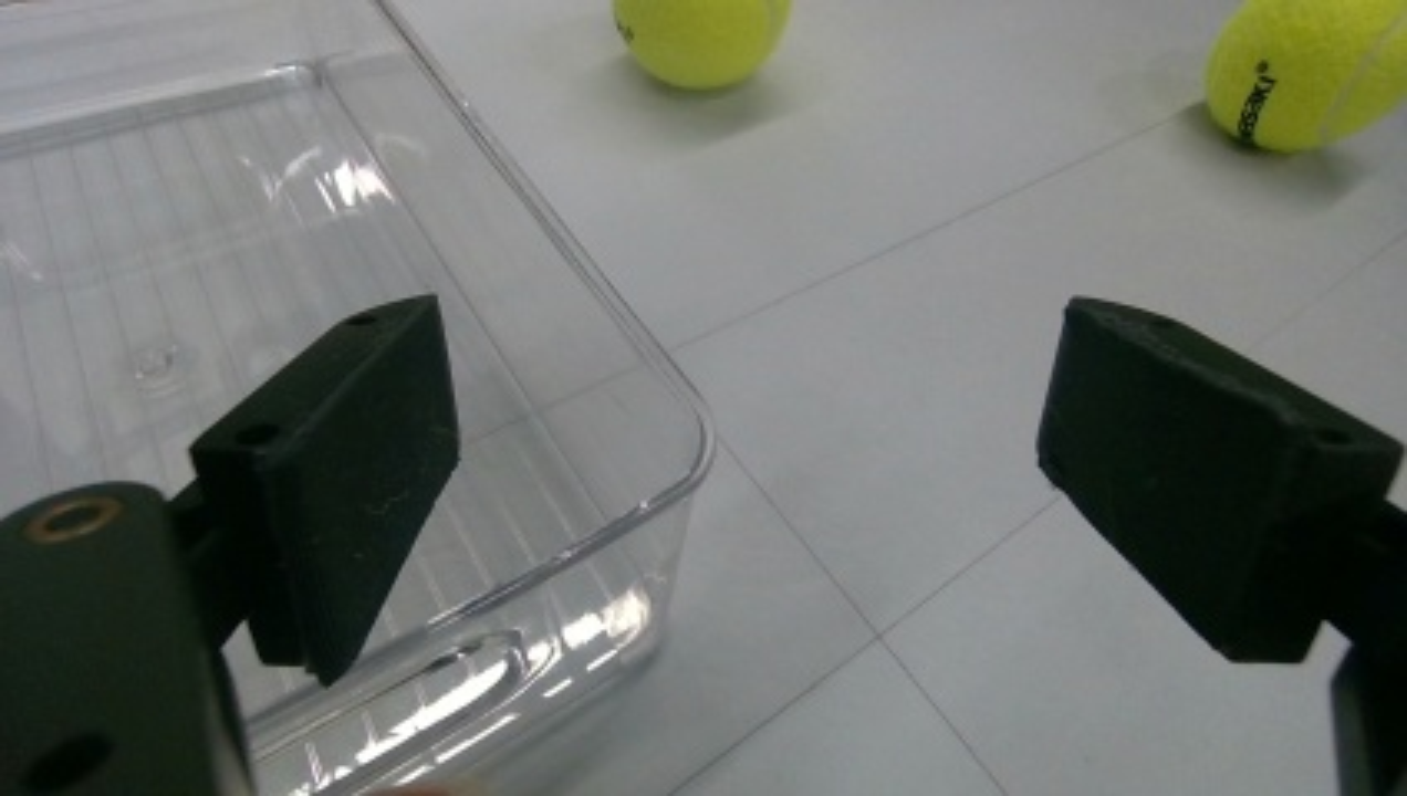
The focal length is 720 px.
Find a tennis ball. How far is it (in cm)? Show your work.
Position in the image: (701, 41)
Edges: (628, 44), (774, 44)
Size in pixels = 774 - 628 = 146 px
Physical size ≈ 5.2 cm
Depth = focal length × physical size / size in pixels = 720 × 5.2 / 146 = 25.6 cm
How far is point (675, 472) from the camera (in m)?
0.178
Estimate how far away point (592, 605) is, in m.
0.154
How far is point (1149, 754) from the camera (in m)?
0.150
